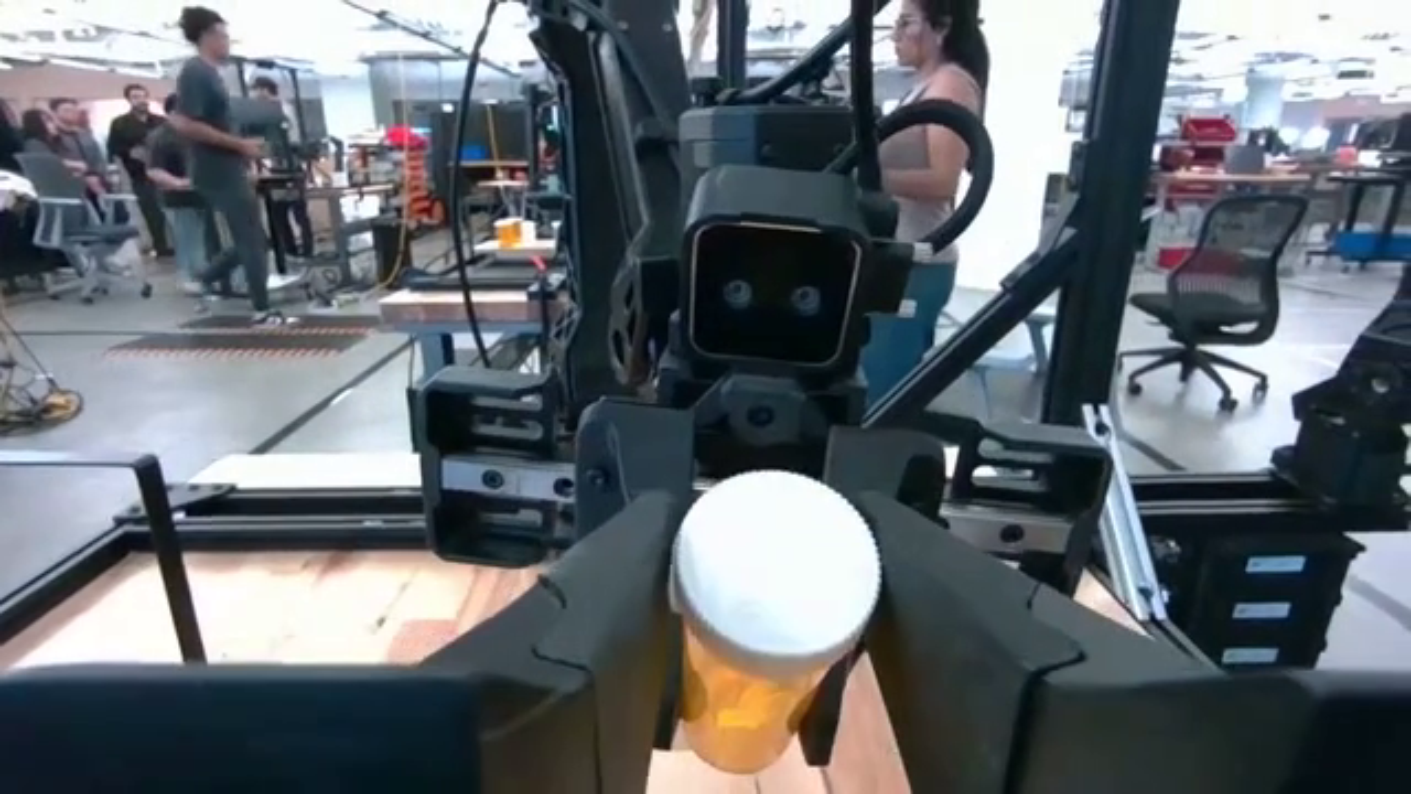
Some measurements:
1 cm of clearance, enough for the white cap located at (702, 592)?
No.
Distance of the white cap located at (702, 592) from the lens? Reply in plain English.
In this image, the depth of the white cap located at (702, 592) is roughly 8.4 cm.
